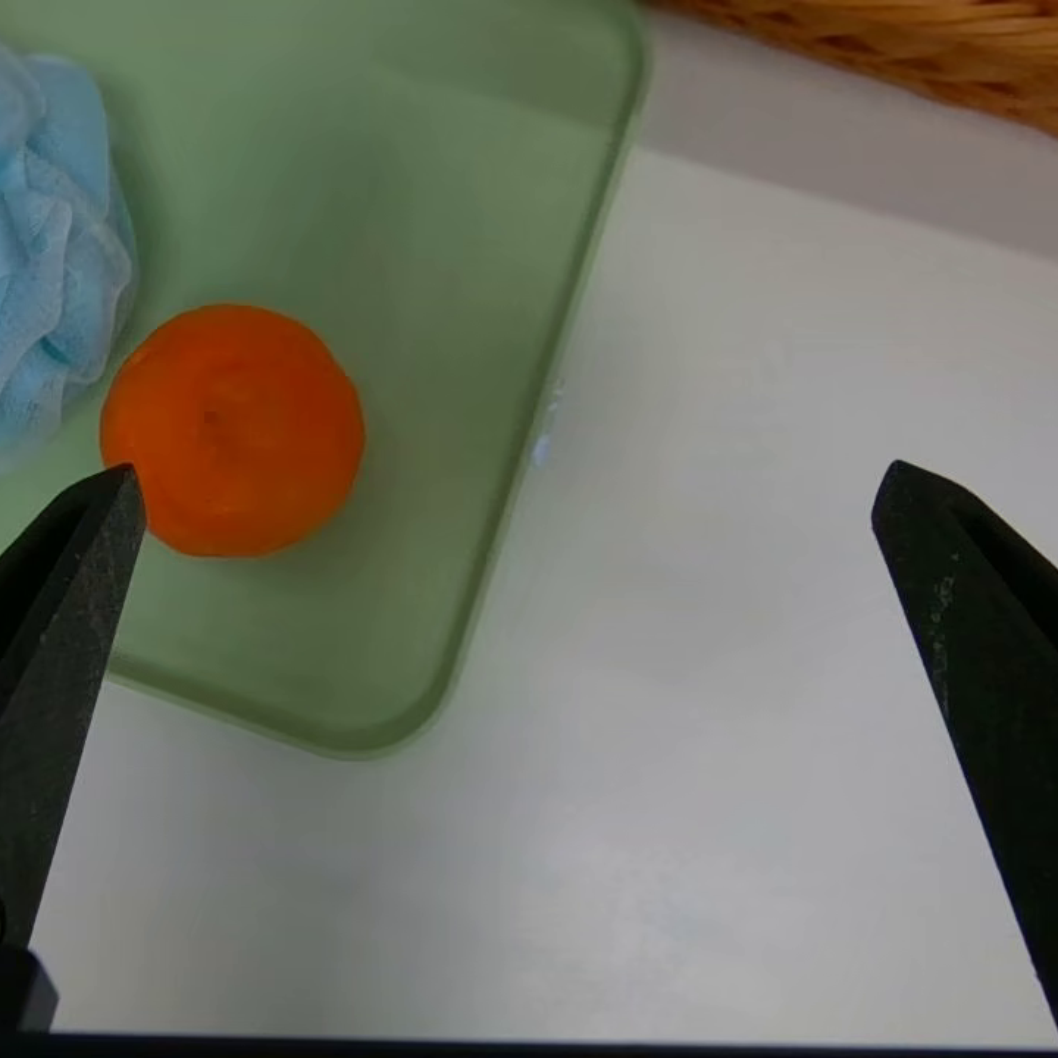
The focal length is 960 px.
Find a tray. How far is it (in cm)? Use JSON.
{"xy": [373, 144], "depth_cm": 32.3}
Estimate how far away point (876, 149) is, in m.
0.311
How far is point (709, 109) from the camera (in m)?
0.317
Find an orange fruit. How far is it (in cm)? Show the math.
Location: (229, 409)
Edges: (162, 327), (305, 535)
Apparent size = sqrt((305 - 162)^2 + (535 - 327)^2) = 252 px
True size ≈ 6.8 cm
Distance = focal length * true size / apparent size = 960 * 6.8 / 252 = 25.9 cm
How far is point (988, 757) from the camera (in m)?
0.094
